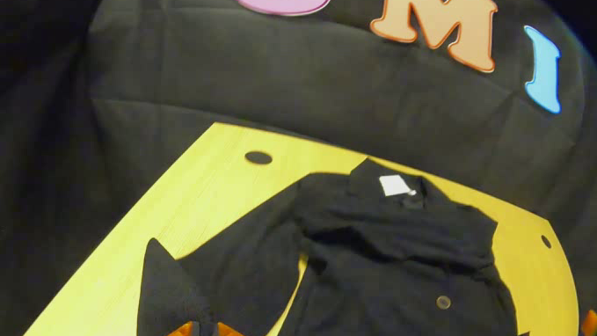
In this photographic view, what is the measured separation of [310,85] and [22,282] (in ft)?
2.960

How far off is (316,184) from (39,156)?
623 millimetres

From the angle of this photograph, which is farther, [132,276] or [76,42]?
[76,42]

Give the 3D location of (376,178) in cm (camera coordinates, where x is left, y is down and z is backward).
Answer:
(-15.6, 2.0, -53.6)

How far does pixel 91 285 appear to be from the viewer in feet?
0.656

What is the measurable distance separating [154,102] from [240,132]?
321 millimetres

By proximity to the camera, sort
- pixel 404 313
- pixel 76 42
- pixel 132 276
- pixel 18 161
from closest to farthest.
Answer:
pixel 132 276, pixel 404 313, pixel 18 161, pixel 76 42

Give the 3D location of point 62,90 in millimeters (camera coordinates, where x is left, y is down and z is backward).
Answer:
(577, -269, -509)

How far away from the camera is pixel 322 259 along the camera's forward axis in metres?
0.306

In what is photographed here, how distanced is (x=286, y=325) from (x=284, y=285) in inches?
2.06

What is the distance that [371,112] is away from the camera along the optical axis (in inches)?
27.91

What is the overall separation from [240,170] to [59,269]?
601 mm

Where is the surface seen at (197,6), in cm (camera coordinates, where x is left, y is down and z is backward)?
(22.5, -52.4, -62.2)

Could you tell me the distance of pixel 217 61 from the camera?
683 millimetres

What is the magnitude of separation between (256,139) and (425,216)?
371 millimetres

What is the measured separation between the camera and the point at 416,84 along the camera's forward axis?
2.145ft

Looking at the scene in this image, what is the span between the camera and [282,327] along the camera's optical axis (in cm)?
22.1

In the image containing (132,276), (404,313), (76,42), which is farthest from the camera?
(76,42)

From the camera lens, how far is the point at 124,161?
0.764 meters

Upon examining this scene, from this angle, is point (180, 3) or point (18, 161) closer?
point (18, 161)

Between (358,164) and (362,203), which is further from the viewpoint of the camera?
(358,164)

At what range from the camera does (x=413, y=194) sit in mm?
522

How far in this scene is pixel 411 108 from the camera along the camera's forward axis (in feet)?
2.255
